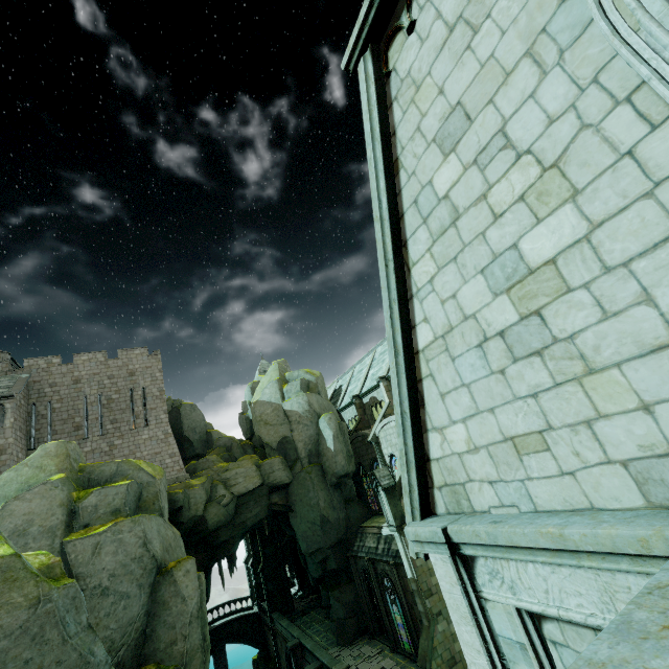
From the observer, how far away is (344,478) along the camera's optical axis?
29.8m

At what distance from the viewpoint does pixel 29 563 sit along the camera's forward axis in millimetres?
9109

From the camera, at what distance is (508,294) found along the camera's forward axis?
10.6ft

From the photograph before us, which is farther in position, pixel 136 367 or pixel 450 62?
pixel 136 367

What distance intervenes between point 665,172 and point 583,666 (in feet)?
9.17

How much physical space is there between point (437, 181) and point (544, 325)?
6.66ft

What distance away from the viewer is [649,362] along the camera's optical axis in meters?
2.38

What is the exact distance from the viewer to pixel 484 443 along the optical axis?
3652 millimetres

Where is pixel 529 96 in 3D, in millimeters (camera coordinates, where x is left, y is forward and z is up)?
(-1702, 2920, 2076)

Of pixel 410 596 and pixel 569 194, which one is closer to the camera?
pixel 569 194

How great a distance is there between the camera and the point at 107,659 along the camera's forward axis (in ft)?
29.8

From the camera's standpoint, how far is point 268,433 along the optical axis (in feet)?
103

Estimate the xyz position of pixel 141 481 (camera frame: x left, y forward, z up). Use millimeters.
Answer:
(10522, 18250, -8013)

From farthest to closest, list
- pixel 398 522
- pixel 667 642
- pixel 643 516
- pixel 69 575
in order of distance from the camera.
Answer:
pixel 398 522
pixel 69 575
pixel 643 516
pixel 667 642

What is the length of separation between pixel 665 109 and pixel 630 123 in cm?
18

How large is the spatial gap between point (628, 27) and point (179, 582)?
20.6m

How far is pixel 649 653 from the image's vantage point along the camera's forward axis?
1191 millimetres

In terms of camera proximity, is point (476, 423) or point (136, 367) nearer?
point (476, 423)

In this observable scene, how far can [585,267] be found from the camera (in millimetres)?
2658

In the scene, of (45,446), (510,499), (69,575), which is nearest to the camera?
(510,499)

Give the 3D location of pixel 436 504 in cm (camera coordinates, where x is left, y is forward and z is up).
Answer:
(-134, 440, -223)

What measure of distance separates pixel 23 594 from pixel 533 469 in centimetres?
1188

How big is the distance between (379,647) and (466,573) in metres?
28.8
